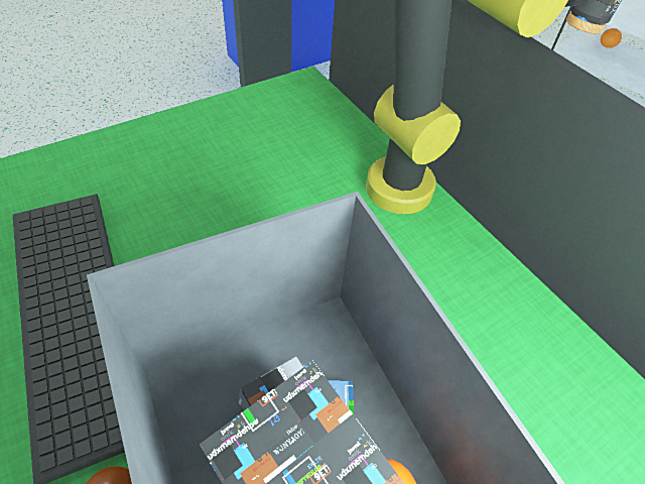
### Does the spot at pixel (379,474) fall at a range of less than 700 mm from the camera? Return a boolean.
true

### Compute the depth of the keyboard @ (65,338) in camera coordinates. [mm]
649

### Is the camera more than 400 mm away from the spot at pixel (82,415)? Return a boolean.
true

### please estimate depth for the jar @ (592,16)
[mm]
787

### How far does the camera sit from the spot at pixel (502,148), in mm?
806

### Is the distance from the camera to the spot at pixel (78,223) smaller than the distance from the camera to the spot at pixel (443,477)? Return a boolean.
false

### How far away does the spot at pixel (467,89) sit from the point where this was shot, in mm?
821

